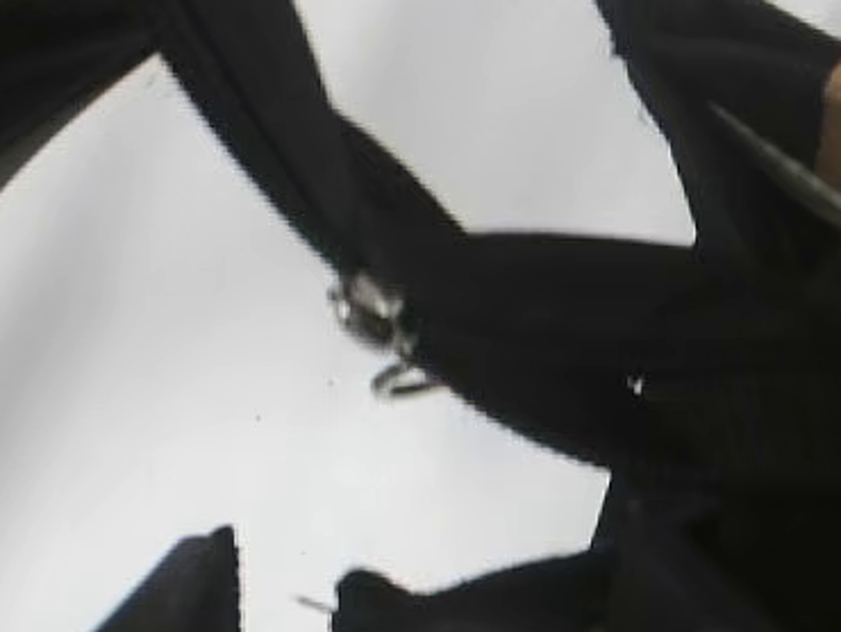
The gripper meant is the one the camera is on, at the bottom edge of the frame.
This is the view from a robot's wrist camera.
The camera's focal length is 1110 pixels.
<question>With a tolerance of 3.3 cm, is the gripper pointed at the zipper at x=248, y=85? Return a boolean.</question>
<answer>false</answer>
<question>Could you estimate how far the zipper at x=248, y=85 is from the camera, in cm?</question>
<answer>11.7</answer>
